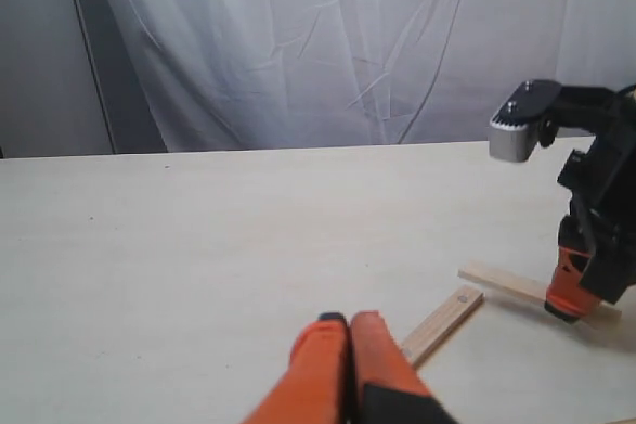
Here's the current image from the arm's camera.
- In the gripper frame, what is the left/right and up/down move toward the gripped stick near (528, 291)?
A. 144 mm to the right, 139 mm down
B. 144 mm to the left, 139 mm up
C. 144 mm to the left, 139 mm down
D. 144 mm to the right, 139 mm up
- A.
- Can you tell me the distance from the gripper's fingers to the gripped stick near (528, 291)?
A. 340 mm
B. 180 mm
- A.
